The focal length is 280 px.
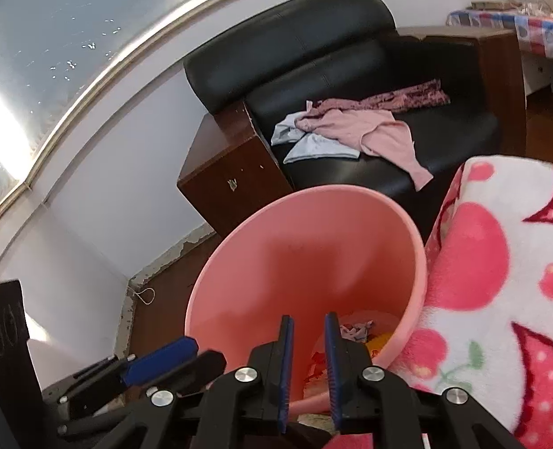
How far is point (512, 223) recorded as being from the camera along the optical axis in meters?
0.160

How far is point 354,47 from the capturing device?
82.5cm

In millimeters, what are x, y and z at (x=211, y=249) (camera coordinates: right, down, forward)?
(-335, 125, 1381)

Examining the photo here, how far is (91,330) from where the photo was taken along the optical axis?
108.3cm

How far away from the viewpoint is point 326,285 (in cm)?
36.7

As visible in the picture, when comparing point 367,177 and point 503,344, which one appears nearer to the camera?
point 503,344

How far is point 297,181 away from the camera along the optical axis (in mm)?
653

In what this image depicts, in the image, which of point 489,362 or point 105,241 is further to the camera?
point 105,241

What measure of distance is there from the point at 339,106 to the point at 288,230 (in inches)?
22.60

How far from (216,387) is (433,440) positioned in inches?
2.64

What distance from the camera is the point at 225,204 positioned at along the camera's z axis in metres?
0.538

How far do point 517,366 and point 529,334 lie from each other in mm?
23

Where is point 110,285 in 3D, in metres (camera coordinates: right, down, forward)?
(-0.983, 0.325, 1.365)

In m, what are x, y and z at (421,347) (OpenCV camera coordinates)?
(0.090, 0.077, 0.143)

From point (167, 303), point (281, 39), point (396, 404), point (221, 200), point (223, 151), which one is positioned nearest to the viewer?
point (396, 404)

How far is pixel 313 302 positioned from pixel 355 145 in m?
0.383

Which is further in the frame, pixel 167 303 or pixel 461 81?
pixel 167 303

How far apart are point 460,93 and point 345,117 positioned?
0.342m

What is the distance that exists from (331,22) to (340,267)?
36.80 inches

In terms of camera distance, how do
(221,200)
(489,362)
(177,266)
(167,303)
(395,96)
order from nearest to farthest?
(489,362) → (221,200) → (395,96) → (167,303) → (177,266)

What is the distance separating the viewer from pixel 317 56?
0.850 m

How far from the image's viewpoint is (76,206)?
120.1cm

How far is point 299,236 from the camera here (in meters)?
0.325
